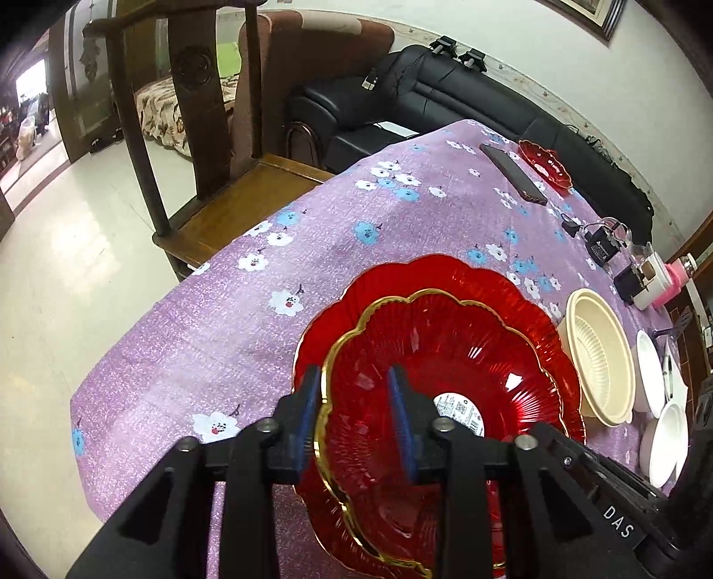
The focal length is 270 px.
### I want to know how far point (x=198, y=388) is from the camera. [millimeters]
About 133 mm from the camera.

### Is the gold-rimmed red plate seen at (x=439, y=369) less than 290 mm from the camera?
yes

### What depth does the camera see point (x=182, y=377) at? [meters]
Approximately 0.133 m.

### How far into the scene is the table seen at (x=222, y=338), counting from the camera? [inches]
The depth is 6.0 in.

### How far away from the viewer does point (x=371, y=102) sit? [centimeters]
It's 109.9 cm away.

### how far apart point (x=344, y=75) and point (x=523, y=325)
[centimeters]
~151.8 cm

